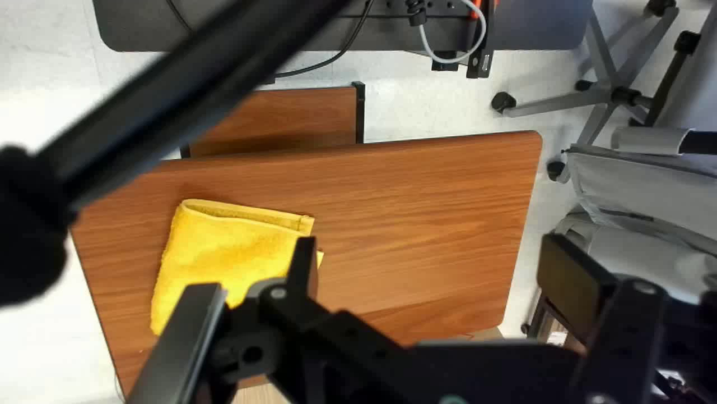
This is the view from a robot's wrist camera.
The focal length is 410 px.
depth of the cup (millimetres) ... not in the image
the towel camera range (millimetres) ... 473
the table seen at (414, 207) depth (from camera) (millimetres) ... 537
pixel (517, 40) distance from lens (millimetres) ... 511
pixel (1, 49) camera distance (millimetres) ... 944
